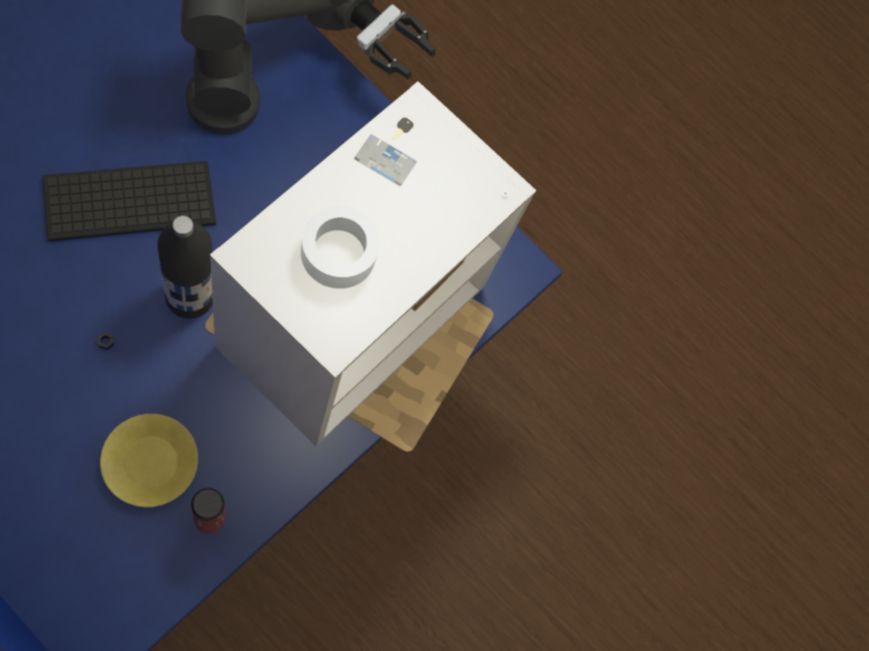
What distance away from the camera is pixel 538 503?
2893 millimetres

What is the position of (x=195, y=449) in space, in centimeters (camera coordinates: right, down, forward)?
(-41.0, 21.4, 200.2)

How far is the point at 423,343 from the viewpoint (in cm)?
214.0

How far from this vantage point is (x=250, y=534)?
1.990m

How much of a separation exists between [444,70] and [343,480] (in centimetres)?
120.7

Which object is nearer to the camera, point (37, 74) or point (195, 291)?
point (195, 291)

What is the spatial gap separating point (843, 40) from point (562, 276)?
1.237 metres

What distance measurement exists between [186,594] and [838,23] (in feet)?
8.817

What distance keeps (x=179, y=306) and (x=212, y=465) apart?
28.4 cm

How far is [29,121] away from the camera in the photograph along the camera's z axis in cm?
218.3

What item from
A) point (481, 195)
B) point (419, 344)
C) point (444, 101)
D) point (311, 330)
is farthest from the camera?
point (444, 101)

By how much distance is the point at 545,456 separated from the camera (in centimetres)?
293.8

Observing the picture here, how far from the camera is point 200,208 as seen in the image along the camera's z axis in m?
2.161

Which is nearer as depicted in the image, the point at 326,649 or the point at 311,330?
the point at 311,330

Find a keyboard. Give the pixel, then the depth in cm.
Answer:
(127, 200), 214.3 cm

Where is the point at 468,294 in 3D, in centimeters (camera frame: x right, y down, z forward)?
(6.4, -5.9, 218.8)

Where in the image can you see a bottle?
[186,268]

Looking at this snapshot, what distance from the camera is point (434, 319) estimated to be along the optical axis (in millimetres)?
2160

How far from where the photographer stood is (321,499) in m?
2.810
